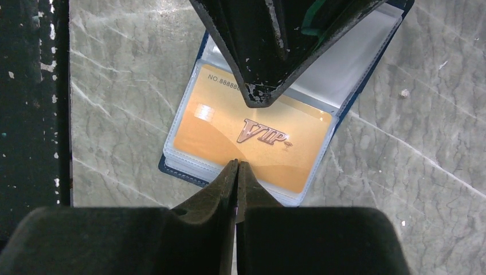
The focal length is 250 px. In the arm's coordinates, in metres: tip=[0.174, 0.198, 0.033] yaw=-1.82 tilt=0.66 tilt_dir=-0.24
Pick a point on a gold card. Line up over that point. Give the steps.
Gold card: at (229, 129)
Spot straight below the gripper: (239, 154)
Error right in the image ≈ -0.005 m
Error up in the image ≈ 0.023 m
Image right, in the arm's axes = (cos(yaw), sin(yaw)) = (cos(-1.82), sin(-1.82)) = (-0.247, -0.969)
Image up, in the arm's axes = (-sin(yaw), cos(yaw)) = (0.969, -0.247)
Move = error right × image right + error up × image up = -0.005 × (-0.247, -0.969) + 0.023 × (0.969, -0.247) = (0.024, -0.001) m
Target = tip + move = (0.174, 0.198) + (0.024, -0.001) = (0.198, 0.197) m
Distance to move = √(0.024² + (-0.001)²) = 0.024 m
Lined up before moving (within 0.02 m)? 0.024 ≥ 0.02, so no
